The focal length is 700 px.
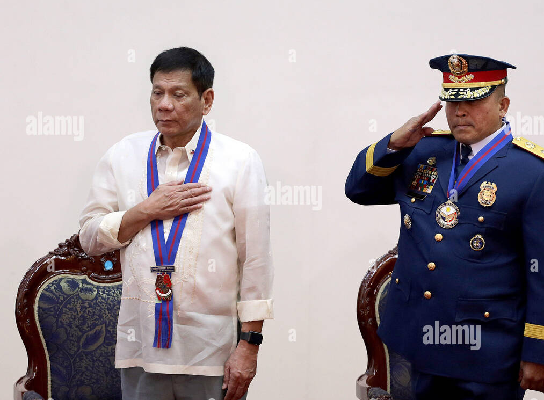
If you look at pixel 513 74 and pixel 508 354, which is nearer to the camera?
pixel 508 354

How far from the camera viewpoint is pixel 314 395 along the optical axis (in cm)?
345

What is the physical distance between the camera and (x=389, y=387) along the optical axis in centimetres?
260

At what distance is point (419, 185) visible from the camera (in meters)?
2.16

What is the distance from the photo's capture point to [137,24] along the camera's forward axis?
3.39 meters

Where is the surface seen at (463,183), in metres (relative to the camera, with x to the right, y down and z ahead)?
(0.56, -0.05, 2.03)

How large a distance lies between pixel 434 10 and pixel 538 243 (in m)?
1.82

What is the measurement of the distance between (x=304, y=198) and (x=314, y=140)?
0.94 feet

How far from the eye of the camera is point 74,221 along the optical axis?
3437mm

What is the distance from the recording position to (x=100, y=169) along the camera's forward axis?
2187mm

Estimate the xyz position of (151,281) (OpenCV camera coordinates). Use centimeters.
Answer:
(-35, 24, 202)

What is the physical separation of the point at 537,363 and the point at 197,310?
3.14 ft

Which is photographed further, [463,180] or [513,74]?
[513,74]

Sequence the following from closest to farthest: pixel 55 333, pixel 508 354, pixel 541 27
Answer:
1. pixel 508 354
2. pixel 55 333
3. pixel 541 27

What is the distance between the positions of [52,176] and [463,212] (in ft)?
7.02

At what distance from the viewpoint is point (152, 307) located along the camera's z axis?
2003 millimetres

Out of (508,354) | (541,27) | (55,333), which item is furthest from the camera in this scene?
(541,27)

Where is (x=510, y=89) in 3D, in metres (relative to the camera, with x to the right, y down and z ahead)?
(1.15, -0.53, 3.37)

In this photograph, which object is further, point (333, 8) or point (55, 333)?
point (333, 8)

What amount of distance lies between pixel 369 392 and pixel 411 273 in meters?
0.63

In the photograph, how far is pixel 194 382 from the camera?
2006mm

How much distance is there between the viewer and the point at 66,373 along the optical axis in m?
2.58

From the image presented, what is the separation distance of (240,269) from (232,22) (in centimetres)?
166
